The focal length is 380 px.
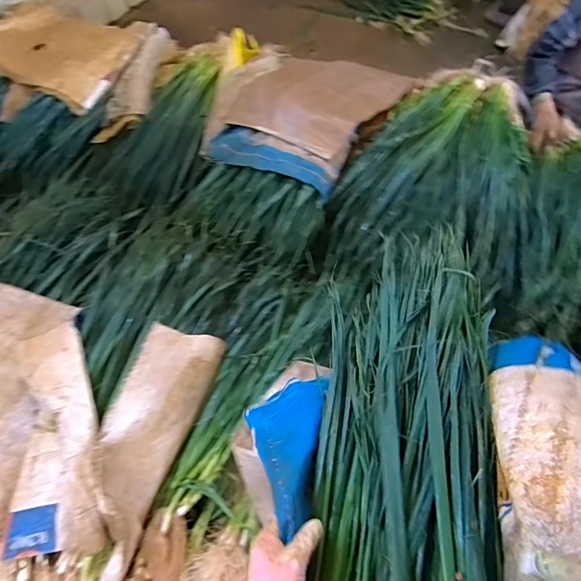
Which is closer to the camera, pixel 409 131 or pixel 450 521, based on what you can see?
pixel 450 521

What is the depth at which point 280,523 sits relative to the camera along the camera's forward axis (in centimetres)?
41.9

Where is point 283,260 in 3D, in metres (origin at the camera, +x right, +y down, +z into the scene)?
(-0.022, -0.088, 1.122)

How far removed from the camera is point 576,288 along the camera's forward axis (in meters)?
0.972

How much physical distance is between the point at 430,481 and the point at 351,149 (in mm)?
1075

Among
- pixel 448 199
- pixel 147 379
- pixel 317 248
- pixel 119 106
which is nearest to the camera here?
pixel 147 379

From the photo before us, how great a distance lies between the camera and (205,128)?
134.0cm

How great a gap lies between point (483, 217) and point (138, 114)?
1218 mm

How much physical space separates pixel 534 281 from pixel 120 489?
1085mm

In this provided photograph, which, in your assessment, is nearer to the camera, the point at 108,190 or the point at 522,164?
the point at 522,164

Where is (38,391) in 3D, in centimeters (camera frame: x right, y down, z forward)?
(-51.6, 20.6, 76.8)

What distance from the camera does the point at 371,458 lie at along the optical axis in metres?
0.468

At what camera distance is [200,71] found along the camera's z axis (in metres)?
1.419

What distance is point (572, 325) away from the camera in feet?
3.203

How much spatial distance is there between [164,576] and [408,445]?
0.531 meters

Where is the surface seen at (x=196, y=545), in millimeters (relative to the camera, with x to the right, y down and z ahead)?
(-175, 470, 694)

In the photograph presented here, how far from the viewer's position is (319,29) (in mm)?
2044

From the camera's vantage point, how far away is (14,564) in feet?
2.116

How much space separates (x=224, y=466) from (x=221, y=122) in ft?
3.539

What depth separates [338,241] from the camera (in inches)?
48.07

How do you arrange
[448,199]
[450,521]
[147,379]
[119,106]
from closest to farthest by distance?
[450,521]
[147,379]
[448,199]
[119,106]

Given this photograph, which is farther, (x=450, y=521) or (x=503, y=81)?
(x=503, y=81)

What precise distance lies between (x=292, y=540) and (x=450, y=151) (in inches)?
44.32
